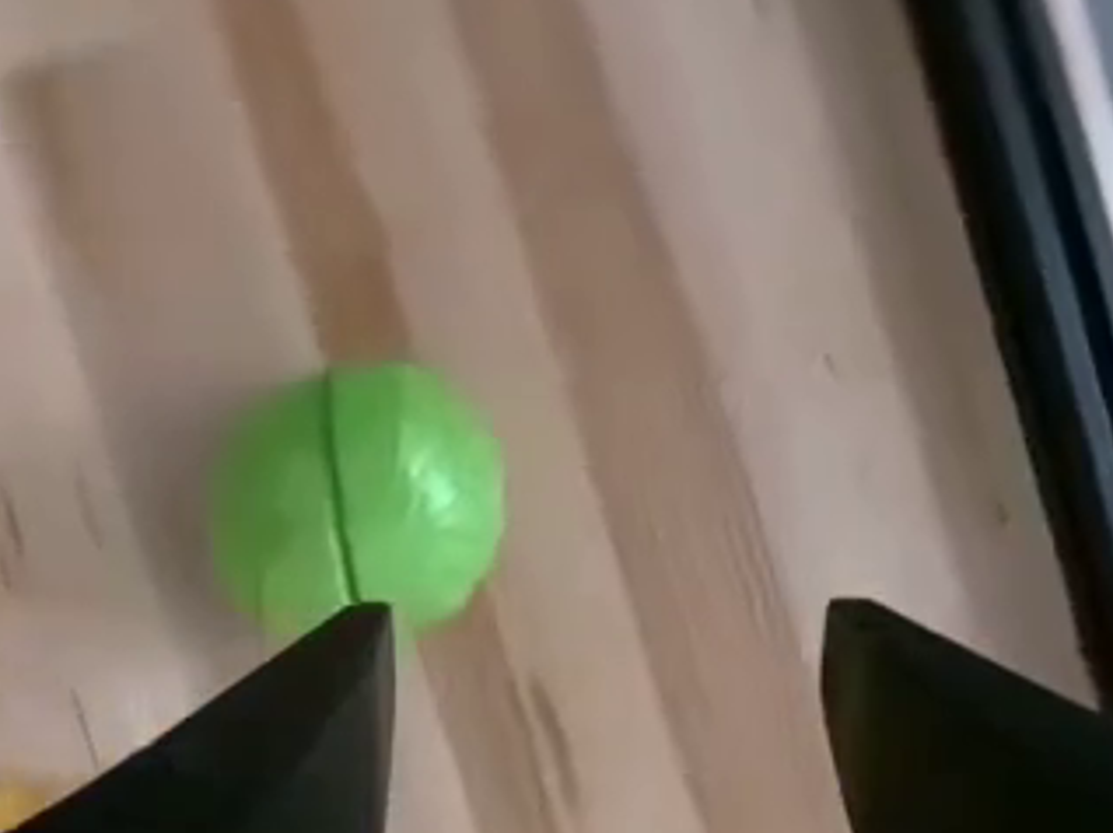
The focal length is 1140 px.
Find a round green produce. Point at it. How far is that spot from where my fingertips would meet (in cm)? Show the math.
Where the fingertips would meet: pixel (622, 647), depth ~ 10.9 cm
Round green produce: pixel (358, 474), depth ~ 18.9 cm
Ahead = object depth - fingertip depth = 18.9 - 10.9 = 8.0 cm
Right of the fingertips ~ -3.6 cm
Down from the fingertips ~ -1.5 cm
Total distance = sqrt(ahead**2 + right**2 + down**2) = sqrt(8.0**2 + (-3.6)**2 + (-1.5)**2) = 8.9 cm
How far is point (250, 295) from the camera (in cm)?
22.3
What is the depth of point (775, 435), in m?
0.247
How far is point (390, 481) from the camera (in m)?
0.189
